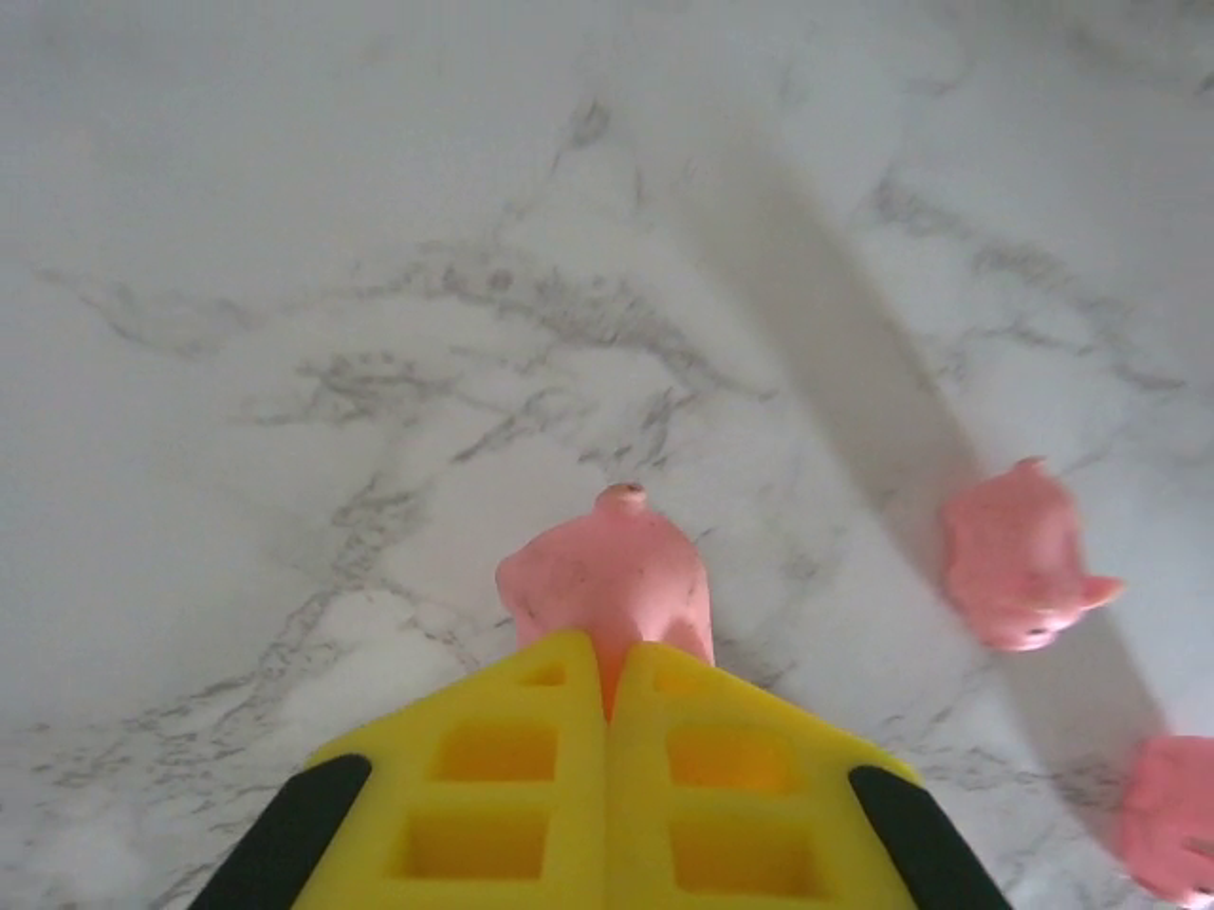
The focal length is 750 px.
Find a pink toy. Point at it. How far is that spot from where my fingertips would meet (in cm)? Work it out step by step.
Where the fingertips would meet: pixel (611, 683), depth ≈ 9.5 cm
Pink toy: pixel (1017, 582), depth ≈ 17.9 cm
Ahead = object depth - fingertip depth = 17.9 - 9.5 = 8.4 cm
Right of the fingertips ≈ 9.9 cm
Down from the fingertips ≈ 0.2 cm
Straight-line distance = √(ahead² + right² + down²) = √(8.4² + 9.9² + 0.2²) = 13.0 cm
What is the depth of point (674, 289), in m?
0.179
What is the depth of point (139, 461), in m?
0.141
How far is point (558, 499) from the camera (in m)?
0.167
